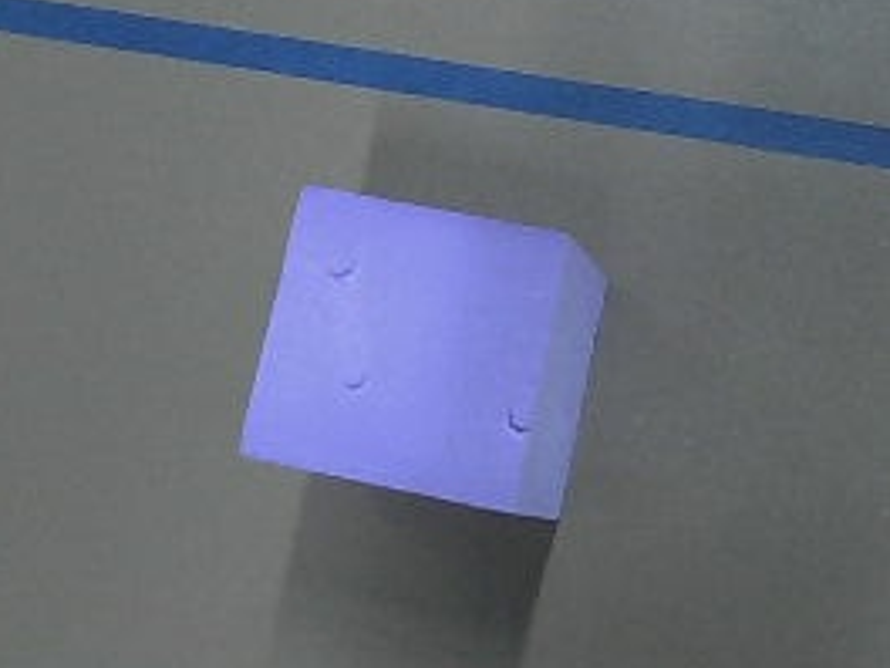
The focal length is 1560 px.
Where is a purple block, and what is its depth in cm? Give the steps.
Pixel: (436, 328)
Edges: (399, 486), (453, 215)
Apparent span = √((453 - 399)² + (486 - 215)²) = 276 px
Real span ≈ 5.8 cm
Distance = focal length · real span / apparent span = 1560 · 5.8 / 276 = 32.8 cm
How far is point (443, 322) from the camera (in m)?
0.328
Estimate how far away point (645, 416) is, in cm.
38.0
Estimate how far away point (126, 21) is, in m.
0.413
